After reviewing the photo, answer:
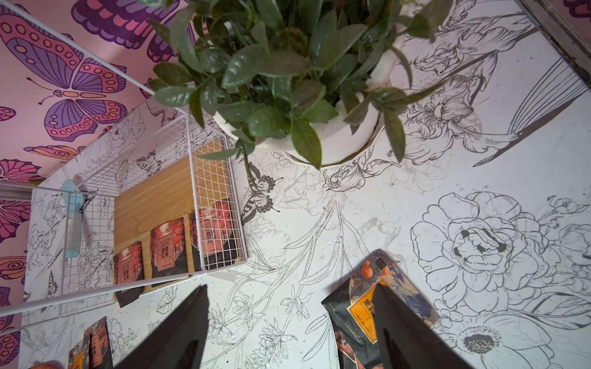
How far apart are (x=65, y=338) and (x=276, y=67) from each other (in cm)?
69.7

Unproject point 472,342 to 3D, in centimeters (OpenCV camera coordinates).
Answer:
(17.0, 14.0, 19.3)

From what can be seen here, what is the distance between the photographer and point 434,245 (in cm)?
21.6

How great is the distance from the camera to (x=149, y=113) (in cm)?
45.6

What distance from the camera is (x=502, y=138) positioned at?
20.7cm

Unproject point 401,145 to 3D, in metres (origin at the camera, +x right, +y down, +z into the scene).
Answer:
(0.057, -0.017, 0.106)

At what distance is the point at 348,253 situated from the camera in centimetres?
24.8

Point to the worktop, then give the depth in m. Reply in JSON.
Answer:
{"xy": [480, 160], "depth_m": 0.211}

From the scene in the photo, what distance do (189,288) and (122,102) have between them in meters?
0.438

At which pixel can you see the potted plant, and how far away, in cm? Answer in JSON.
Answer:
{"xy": [288, 63], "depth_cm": 9.5}

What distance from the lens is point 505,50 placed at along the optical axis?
21.7 cm

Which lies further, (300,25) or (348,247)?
(348,247)

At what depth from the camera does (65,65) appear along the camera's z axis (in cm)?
39.4

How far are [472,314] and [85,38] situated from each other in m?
0.662

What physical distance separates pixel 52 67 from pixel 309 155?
0.576m

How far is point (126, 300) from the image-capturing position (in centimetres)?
36.7

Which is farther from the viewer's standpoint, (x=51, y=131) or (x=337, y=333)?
(x=51, y=131)

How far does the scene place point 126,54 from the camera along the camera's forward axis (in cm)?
40.5

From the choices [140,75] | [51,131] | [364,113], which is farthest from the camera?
[51,131]
